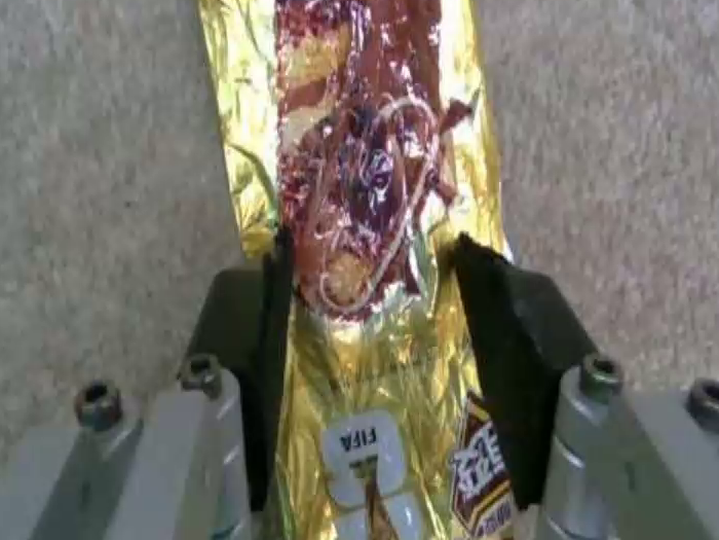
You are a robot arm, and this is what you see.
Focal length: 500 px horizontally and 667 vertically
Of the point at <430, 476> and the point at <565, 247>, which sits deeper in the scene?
Out of the point at <430, 476> and the point at <565, 247>, the one further from the camera is the point at <565, 247>.

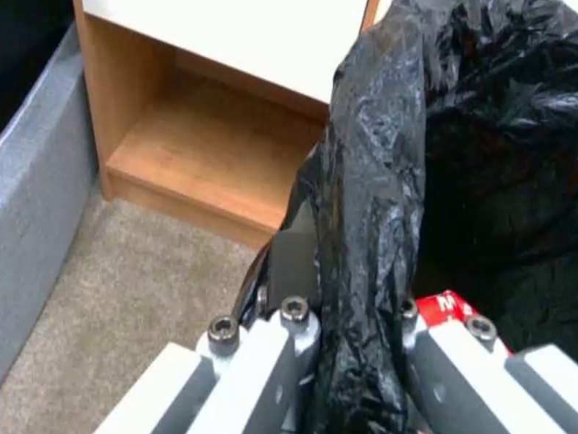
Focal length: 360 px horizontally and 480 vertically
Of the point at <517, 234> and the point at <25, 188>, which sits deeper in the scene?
Out of the point at <517, 234> and the point at <25, 188>, the one further from the camera is the point at <25, 188>.

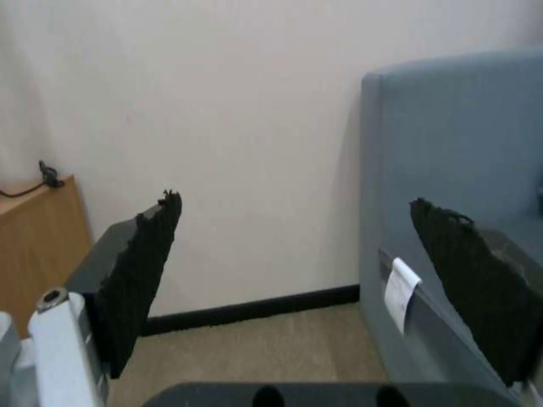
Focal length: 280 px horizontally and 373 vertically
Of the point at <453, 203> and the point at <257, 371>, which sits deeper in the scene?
Out of the point at <453, 203> and the point at <257, 371>, the one further from the camera is the point at <257, 371>.

